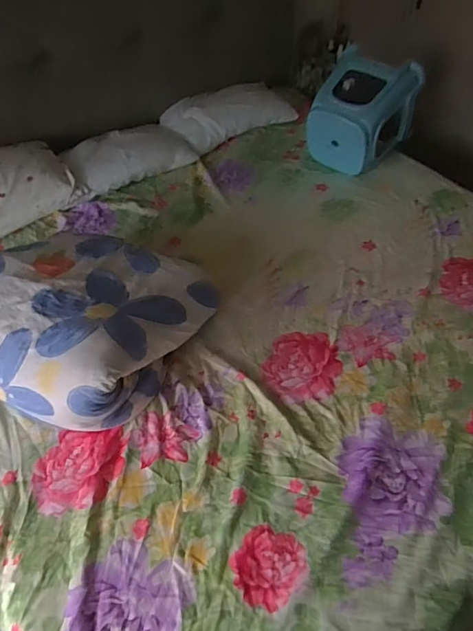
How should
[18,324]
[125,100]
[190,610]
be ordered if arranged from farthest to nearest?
[125,100]
[18,324]
[190,610]

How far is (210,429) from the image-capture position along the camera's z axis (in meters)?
1.04

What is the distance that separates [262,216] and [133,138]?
0.61m

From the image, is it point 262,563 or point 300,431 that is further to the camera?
point 300,431

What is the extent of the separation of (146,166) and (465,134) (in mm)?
1419

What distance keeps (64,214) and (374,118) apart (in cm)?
109.5

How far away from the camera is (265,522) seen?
2.967ft

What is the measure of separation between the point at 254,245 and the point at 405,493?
0.84m

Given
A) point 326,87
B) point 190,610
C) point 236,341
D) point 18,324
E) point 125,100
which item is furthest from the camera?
point 125,100

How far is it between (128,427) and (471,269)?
105.0 centimetres

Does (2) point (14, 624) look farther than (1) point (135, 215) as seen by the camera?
No

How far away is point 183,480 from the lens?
972mm

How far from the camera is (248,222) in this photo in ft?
5.04

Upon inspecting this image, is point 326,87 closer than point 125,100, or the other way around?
point 326,87

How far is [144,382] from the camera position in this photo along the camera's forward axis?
111.4 cm

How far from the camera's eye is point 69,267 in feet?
3.63

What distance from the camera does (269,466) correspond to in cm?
97.8

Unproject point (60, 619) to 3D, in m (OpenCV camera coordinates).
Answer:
(-0.317, 0.547, 0.813)

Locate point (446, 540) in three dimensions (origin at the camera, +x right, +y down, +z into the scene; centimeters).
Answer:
(39.8, 42.7, 85.6)

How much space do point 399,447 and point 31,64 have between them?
71.44 inches

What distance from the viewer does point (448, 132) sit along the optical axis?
6.802 feet

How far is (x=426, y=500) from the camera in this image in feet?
2.98

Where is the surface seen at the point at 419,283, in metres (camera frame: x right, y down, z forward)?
(0.525, -0.092, 1.300)
